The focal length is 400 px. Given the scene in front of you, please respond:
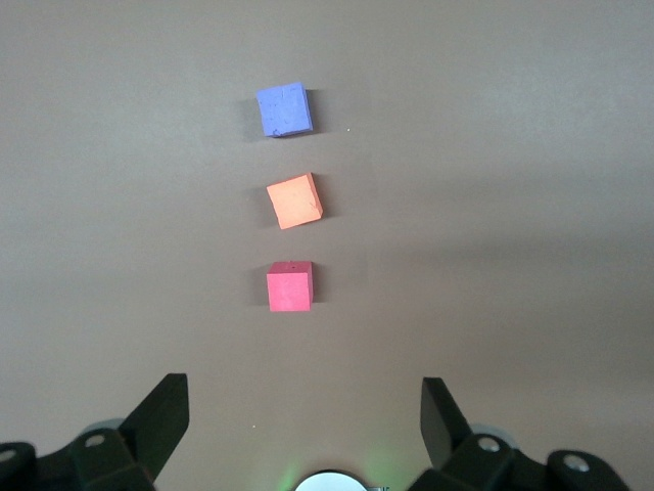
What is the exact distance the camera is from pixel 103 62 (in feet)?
1.854

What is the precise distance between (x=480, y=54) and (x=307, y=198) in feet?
1.022

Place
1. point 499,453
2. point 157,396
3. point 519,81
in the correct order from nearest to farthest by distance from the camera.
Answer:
point 499,453, point 157,396, point 519,81

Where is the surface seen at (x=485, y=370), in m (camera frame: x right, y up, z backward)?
(0.260, -0.202, -0.659)

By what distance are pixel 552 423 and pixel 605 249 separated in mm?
314

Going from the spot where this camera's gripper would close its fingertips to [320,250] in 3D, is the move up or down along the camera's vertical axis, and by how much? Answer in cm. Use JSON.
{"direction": "up", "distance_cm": 6.2}

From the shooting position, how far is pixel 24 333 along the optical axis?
2.224 feet

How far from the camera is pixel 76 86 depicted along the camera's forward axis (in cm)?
57.5

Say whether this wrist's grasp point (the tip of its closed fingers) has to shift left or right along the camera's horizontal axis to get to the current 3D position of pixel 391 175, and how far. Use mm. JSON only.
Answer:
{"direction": "right", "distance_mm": 102}

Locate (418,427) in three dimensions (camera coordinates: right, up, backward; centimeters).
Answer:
(15.5, -31.0, -69.1)

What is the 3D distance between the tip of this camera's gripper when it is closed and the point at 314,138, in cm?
47.4

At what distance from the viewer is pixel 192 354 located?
26.59 inches

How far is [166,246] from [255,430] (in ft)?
1.189

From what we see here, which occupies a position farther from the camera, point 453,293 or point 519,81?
point 453,293

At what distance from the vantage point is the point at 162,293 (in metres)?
0.650

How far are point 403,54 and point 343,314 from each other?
1.301ft

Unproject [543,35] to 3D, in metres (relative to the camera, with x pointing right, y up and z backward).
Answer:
(0.289, 0.291, -0.533)

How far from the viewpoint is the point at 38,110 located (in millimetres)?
585

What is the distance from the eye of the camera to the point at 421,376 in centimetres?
66.7

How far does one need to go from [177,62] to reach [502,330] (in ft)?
2.106

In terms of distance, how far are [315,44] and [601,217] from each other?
0.491m

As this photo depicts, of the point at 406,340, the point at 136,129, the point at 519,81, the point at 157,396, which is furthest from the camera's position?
the point at 406,340

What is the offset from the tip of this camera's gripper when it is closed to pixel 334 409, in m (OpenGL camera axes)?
(0.018, -0.216, -0.526)

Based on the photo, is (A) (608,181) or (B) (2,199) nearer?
(A) (608,181)

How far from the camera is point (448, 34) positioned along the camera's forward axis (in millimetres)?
538

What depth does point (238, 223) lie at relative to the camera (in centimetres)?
61.7

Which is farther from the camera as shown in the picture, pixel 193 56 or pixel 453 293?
pixel 453 293
